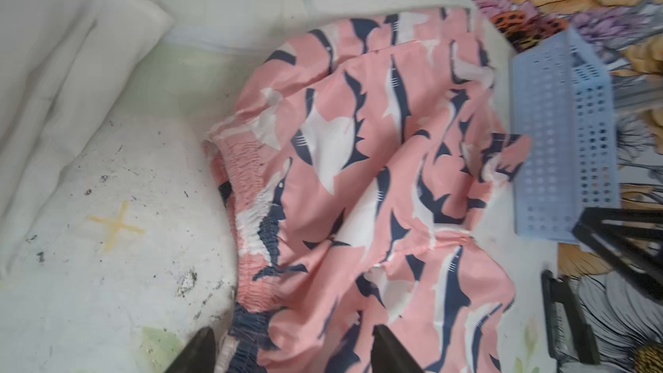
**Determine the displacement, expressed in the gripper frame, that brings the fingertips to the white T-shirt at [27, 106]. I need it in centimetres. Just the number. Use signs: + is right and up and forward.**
[-13.8, 6.2, 8.4]

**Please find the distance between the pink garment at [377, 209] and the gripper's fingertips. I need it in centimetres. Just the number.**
16.6

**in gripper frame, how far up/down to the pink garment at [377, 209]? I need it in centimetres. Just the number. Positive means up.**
-3.2

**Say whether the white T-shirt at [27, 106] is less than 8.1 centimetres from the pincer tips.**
No.

